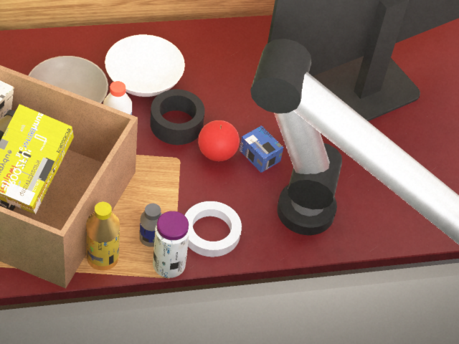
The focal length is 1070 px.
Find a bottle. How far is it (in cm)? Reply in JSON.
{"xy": [102, 237], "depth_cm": 190.5}
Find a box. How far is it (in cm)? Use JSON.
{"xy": [31, 157], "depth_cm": 192.6}
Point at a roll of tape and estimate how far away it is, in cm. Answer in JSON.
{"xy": [178, 104], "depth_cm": 223.2}
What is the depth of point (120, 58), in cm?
229.1
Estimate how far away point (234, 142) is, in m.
2.133
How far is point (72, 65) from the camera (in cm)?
226.5
